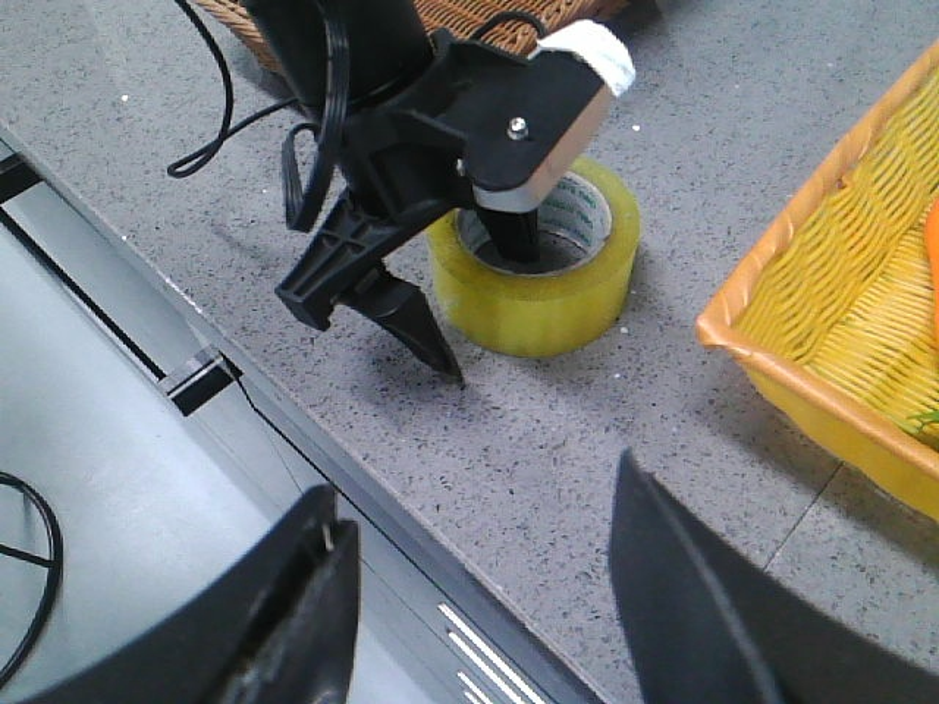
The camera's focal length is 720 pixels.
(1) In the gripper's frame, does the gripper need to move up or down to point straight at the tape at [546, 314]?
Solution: Down
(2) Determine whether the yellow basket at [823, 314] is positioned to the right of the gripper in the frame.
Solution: Yes
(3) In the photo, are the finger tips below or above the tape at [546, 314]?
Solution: Below
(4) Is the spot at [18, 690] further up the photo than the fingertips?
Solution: No
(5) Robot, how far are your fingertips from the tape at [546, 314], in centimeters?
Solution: Approximately 24.1 centimeters
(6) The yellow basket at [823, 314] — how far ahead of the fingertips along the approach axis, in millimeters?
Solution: Approximately 239 millimeters
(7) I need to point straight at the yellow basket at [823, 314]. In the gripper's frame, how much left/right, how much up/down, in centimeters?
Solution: Right 17.0 centimeters; down 4.4 centimeters
